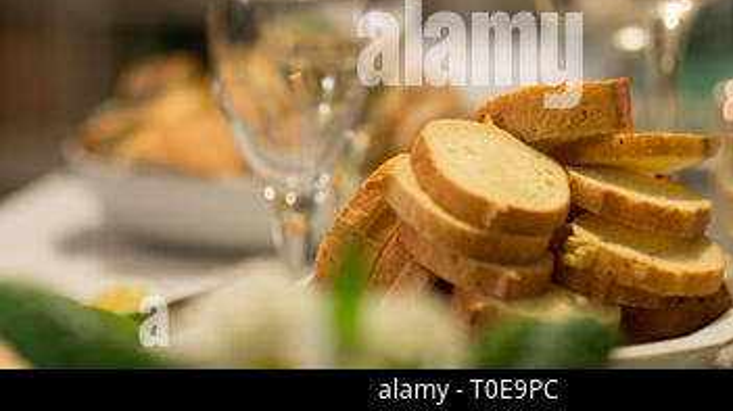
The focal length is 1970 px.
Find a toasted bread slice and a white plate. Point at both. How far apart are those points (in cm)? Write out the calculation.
Toasted bread slice: pixel (450, 224), depth ~ 83.3 cm
White plate: pixel (176, 205), depth ~ 126.1 cm
Gap in the image plane ~ 18.0 cm
Depth gap = 126.1 - 83.3 = 42.8 cm
Distance = sqrt(gap in the image plane**2 + depth gap**2) = sqrt(18.0**2 + 42.8**2) = 46.4 cm
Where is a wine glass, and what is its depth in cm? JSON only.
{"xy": [289, 88], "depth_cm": 103.5}
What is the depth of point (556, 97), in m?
0.869
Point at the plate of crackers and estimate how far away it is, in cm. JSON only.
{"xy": [552, 224], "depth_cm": 84.1}
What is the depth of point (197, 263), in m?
1.261
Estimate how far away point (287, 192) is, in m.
1.048
